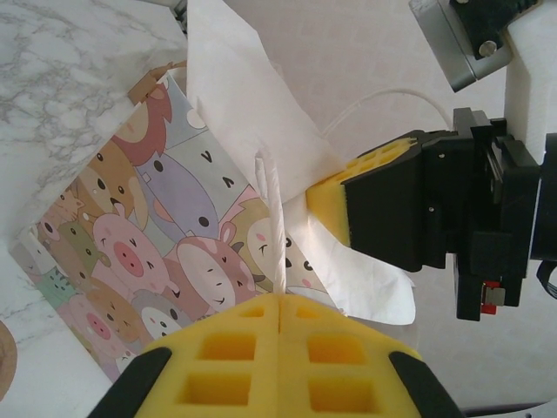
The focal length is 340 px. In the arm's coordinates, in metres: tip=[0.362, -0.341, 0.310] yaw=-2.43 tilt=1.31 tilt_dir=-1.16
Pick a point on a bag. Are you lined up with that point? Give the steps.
Bag: pixel (166, 252)
Going straight down, the gripper lands: left of the picture
Error right in the picture ≈ 0.012 m
Error up in the picture ≈ 0.062 m
Picture right, in the arm's axes = (cos(yaw), sin(yaw)) = (cos(-2.43), sin(-2.43)) = (-0.757, -0.653)
Picture up, in the arm's axes = (-sin(yaw), cos(yaw)) = (0.653, -0.757)
Move = error right * picture right + error up * picture up = 0.012 * (-0.757, -0.653) + 0.062 * (0.653, -0.757) = (0.031, -0.055) m
Target = tip + move = (0.362, -0.341) + (0.031, -0.055) = (0.393, -0.396) m
Length of the move = sqrt(0.031^2 + (-0.055)^2) = 0.063 m
Lined up (within 0.02 m)? 0.063 >= 0.02, so no
